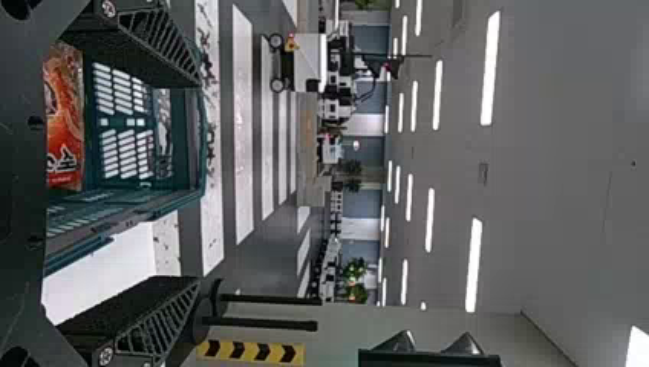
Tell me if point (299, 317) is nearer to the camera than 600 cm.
Yes
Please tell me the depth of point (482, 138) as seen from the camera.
Around 403 cm
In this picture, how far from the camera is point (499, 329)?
Around 271 cm
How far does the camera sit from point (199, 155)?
Around 49 cm
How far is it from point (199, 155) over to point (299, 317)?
Around 270 cm
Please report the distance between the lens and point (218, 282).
Around 280 cm
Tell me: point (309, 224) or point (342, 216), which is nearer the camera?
Point (309, 224)
